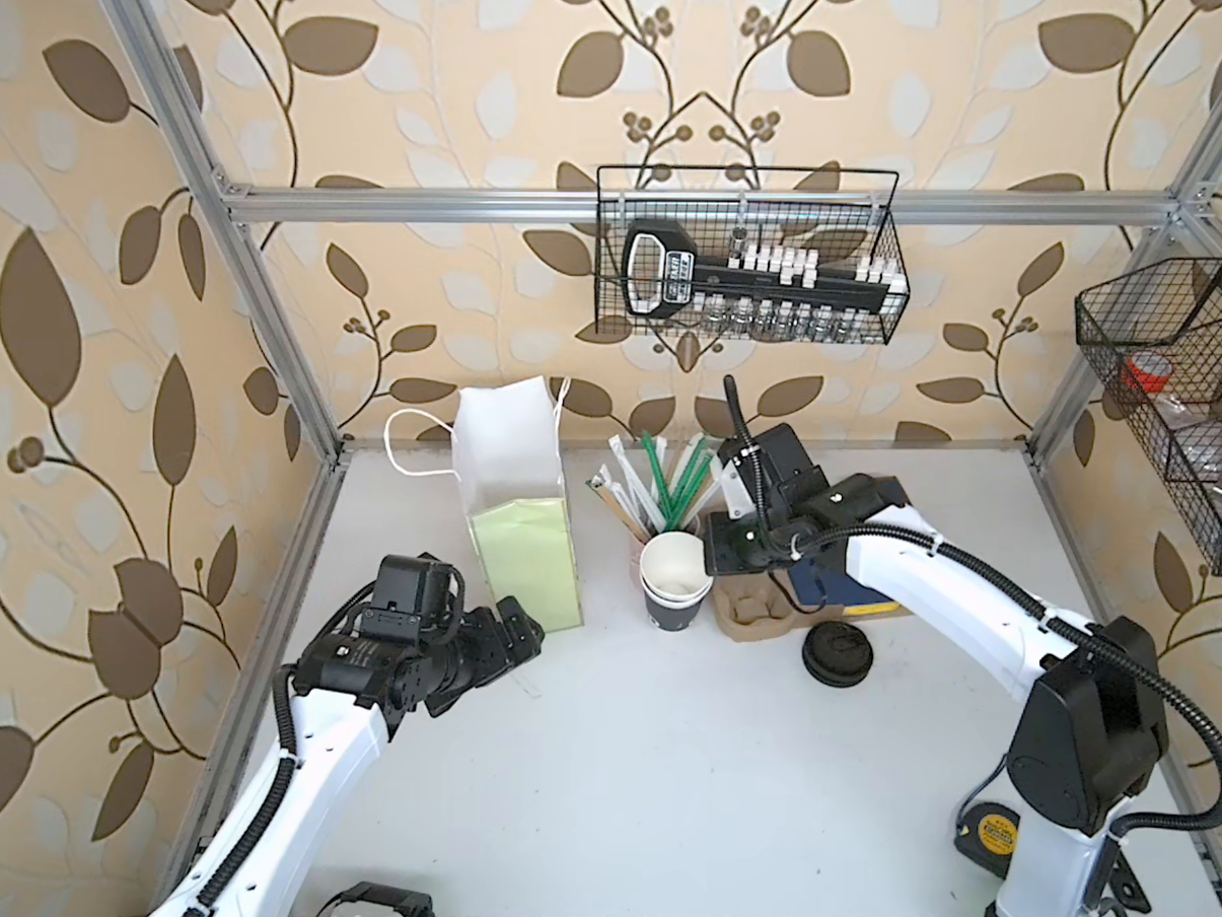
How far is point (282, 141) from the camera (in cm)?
89.1
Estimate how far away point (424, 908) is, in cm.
68.5
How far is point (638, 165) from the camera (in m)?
0.91
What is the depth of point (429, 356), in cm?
112.9
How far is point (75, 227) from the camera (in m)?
0.72
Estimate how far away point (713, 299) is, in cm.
88.4
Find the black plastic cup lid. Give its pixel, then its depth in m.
(836, 653), 0.963 m
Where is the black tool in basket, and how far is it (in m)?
(663, 277), 0.861 m
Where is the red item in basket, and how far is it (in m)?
(1142, 368), 0.878 m
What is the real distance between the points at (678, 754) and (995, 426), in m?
0.77
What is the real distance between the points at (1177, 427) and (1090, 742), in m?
0.40
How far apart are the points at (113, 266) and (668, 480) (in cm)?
65.9
